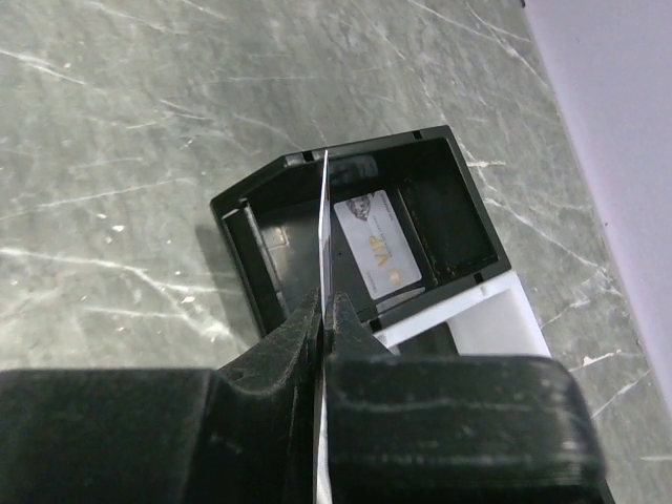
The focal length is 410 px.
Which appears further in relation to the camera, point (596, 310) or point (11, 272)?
point (596, 310)

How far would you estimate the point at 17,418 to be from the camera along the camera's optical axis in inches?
1.24

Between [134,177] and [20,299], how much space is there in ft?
0.34

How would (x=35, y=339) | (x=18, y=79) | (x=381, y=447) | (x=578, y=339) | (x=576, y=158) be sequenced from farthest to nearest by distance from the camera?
(x=576, y=158), (x=578, y=339), (x=18, y=79), (x=35, y=339), (x=381, y=447)

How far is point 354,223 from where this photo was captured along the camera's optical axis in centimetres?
34.7

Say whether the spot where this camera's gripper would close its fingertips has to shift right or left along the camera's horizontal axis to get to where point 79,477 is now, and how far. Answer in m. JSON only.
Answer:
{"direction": "left", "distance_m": 0.016}

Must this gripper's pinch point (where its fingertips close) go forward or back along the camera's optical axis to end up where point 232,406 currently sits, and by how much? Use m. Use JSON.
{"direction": "back", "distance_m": 0.114}

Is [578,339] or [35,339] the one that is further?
[578,339]

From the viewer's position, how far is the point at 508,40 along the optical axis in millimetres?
506

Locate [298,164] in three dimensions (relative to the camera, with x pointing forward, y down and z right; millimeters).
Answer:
(254, -52, -28)

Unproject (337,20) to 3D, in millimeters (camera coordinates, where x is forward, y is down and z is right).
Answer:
(404, -225, -6)

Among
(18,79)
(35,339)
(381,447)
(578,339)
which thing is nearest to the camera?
(381,447)

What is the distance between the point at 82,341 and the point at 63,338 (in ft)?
0.03

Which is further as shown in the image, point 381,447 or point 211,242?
point 211,242

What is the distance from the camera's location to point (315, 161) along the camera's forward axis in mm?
260

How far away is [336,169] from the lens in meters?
0.29

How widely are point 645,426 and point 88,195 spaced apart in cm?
55.4

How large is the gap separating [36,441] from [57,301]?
0.27 meters

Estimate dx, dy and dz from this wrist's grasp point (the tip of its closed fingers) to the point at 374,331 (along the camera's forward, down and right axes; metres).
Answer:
(0.103, 0.033, 0.022)

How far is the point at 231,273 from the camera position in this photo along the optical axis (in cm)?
30.0

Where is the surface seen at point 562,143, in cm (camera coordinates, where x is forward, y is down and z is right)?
(49.4, -12.7, 26.3)

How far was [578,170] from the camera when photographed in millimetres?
492

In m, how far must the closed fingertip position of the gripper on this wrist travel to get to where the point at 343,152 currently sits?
0.14

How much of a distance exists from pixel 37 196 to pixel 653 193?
56.9 centimetres

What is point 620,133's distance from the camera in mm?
470

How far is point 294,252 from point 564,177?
0.34 meters

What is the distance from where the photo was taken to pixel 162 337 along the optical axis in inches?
10.66
